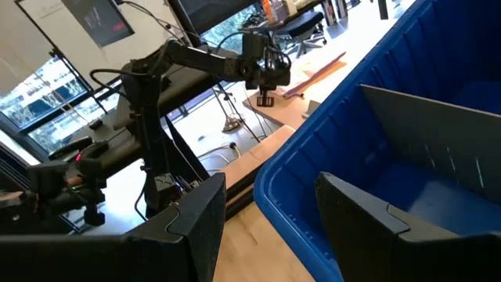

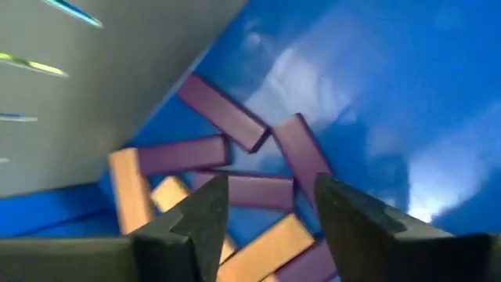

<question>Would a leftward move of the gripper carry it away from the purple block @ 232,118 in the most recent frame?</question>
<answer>No.</answer>
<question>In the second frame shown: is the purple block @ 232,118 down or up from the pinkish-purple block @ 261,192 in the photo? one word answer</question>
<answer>Up.</answer>
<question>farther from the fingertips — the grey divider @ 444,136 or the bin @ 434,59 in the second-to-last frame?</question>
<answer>The bin.</answer>
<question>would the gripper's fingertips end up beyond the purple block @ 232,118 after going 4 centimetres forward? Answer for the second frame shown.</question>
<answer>No.</answer>
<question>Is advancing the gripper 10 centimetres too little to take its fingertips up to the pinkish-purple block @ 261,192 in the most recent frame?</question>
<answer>No.</answer>
